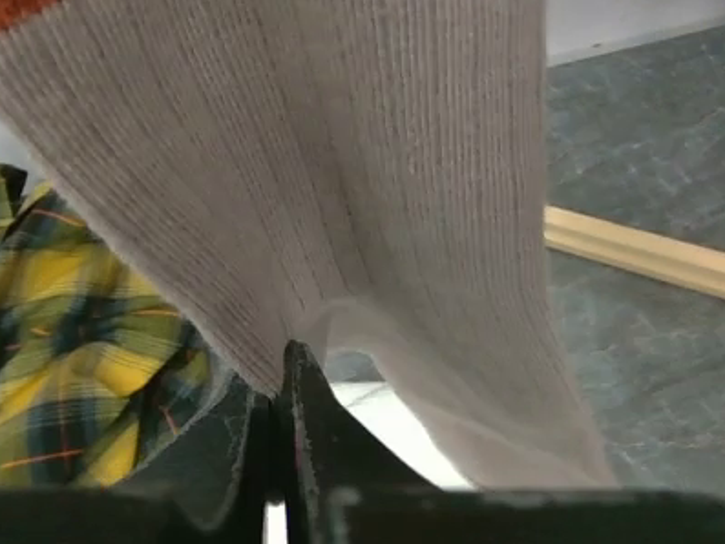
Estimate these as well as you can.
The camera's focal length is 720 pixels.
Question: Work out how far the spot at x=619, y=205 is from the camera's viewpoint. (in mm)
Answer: 524

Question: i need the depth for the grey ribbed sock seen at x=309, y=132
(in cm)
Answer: 10.6

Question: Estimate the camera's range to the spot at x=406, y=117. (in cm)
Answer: 10.9

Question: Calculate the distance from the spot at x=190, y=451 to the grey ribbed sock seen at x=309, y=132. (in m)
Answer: 0.049

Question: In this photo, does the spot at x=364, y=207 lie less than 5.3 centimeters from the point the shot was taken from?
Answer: no

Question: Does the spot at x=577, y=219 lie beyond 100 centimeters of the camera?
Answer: no

